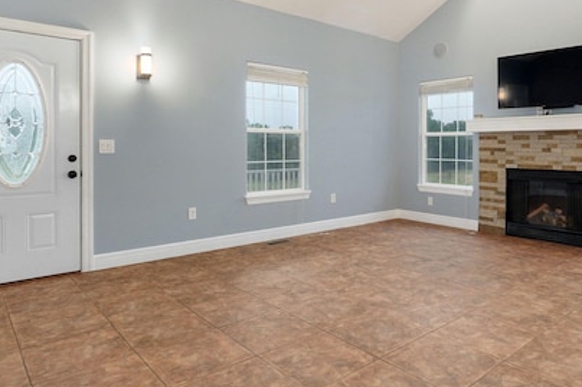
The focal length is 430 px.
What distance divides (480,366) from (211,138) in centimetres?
356

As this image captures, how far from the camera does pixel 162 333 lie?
2954 mm

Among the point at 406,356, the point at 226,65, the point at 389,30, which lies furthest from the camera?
the point at 389,30

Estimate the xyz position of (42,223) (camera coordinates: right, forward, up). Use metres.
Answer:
(-2.13, 4.13, -0.24)

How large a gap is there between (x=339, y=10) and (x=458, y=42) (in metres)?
1.75

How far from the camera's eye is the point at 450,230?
5714mm

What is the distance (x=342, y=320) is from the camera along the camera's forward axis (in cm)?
300

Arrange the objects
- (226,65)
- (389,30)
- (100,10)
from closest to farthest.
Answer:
(100,10) → (226,65) → (389,30)

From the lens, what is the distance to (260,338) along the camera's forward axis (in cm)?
280

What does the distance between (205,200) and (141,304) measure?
5.39 ft

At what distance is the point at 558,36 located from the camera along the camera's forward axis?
15.1 feet

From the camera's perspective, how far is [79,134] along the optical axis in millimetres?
4206

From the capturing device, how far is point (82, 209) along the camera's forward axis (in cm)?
427

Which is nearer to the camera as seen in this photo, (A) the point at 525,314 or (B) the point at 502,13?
(A) the point at 525,314

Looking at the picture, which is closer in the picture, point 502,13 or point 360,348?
point 360,348

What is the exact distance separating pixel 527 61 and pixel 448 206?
2237mm

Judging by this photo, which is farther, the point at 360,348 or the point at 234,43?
the point at 234,43

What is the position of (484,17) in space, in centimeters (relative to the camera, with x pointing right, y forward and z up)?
(260, 529, 235)

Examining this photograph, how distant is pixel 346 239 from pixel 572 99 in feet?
10.2

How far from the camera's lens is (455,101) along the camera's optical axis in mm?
5835

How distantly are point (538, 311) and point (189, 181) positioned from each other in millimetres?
3516

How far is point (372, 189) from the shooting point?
21.0 feet

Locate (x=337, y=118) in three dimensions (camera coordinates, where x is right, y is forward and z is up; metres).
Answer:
(0.67, 5.91, 1.06)
